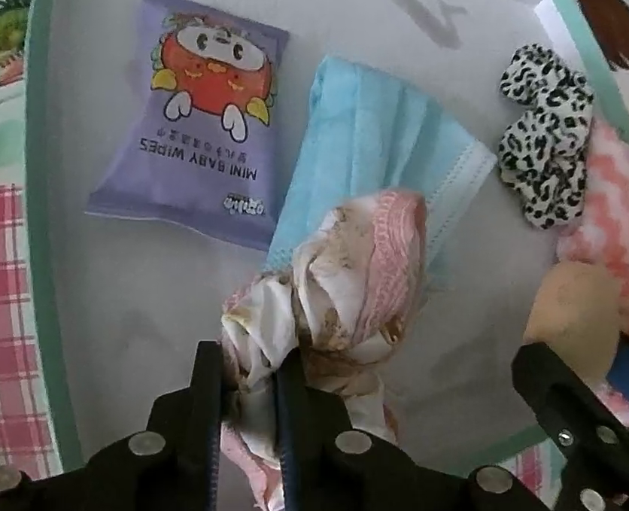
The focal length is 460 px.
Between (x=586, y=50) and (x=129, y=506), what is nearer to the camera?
(x=129, y=506)

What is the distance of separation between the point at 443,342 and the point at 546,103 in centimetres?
11.6

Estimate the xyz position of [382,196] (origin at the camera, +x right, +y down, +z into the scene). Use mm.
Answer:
(18, -15, 117)

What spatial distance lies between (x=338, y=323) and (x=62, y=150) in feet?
0.364

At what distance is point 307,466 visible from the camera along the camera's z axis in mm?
76

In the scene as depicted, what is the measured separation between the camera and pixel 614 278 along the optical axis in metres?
0.153

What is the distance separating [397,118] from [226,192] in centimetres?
6.8

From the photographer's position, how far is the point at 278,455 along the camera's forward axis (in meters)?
0.106

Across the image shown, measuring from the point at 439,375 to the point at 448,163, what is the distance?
80 millimetres

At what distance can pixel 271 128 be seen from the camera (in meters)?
0.154

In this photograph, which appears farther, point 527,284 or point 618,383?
point 527,284

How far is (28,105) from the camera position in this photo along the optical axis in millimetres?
115

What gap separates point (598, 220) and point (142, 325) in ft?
0.602

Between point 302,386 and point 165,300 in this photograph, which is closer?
point 302,386

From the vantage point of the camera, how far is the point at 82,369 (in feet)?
0.429

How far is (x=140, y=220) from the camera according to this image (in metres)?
0.146

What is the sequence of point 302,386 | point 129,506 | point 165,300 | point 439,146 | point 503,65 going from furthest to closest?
point 503,65 > point 439,146 > point 165,300 > point 302,386 > point 129,506

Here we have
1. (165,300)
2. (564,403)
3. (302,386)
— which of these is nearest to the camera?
(302,386)

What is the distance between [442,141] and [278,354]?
10.6 centimetres

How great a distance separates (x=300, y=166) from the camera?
15.4cm

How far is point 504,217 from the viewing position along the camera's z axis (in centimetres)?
19.8

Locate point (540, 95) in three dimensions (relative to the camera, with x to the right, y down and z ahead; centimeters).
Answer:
(10.7, -7.1, 18.6)

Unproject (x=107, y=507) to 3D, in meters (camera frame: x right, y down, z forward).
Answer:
(-0.030, 0.039, 0.058)
